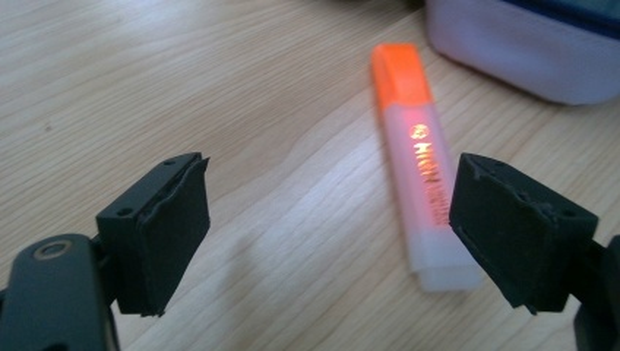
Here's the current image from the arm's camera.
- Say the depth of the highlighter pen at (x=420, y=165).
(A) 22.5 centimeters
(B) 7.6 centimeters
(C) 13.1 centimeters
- C
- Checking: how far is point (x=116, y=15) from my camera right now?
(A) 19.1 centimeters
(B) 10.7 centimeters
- A
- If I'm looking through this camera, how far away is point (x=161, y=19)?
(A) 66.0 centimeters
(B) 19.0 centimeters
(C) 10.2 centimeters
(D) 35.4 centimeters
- B
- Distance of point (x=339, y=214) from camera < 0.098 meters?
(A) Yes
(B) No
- B
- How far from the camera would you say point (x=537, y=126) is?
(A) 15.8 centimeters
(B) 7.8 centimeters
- A
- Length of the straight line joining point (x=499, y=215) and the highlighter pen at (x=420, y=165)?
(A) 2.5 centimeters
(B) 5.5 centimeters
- B
